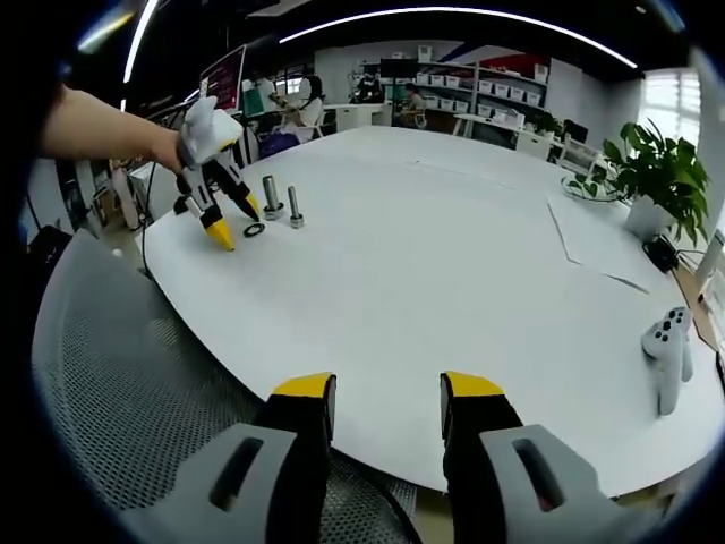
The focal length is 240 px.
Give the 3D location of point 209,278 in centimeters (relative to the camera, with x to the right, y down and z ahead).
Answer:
(-21.6, 1.1, 24.8)

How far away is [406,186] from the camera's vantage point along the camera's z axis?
439mm

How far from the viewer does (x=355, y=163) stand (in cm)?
55.6

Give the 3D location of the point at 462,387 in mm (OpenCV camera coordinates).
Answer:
(36, 50, 89)

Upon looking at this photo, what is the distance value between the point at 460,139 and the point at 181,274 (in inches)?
42.12

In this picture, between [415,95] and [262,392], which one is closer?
[262,392]

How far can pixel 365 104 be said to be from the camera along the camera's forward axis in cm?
327.3

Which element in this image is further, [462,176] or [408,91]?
[408,91]

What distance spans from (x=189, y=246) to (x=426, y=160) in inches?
23.01

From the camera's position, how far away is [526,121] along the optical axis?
91.60 inches

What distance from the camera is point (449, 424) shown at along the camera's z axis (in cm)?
7.4

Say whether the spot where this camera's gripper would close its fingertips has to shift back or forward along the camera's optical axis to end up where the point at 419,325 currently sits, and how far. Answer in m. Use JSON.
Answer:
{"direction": "forward", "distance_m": 0.079}

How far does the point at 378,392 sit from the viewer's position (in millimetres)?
160

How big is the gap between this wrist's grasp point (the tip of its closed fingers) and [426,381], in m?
0.06

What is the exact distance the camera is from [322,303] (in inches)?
8.87

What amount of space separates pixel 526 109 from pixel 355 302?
5431 mm

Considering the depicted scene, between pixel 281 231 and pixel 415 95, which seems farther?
pixel 415 95

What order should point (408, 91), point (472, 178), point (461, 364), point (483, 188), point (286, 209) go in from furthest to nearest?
point (408, 91), point (472, 178), point (483, 188), point (286, 209), point (461, 364)

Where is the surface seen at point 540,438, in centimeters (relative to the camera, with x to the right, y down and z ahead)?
(5.0, 5.2, 4.7)

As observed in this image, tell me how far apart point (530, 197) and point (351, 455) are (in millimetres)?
564

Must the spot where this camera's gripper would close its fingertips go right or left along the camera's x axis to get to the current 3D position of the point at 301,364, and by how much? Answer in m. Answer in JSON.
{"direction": "left", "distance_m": 0.073}

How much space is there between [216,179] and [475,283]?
371mm

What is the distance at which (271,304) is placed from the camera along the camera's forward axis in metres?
0.22

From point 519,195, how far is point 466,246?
282 mm

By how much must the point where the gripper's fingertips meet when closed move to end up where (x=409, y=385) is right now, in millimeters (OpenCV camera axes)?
(12, 32, 36)

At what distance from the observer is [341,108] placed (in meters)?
3.10

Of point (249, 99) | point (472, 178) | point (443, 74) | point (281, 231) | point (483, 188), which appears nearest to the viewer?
point (281, 231)
